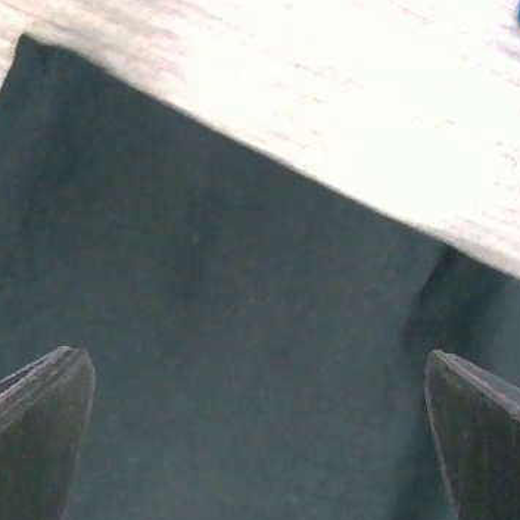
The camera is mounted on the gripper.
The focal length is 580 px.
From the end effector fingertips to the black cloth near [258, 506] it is 14 cm.
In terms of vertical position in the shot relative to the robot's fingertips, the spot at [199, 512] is further down.
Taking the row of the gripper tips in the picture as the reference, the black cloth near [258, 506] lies below it.
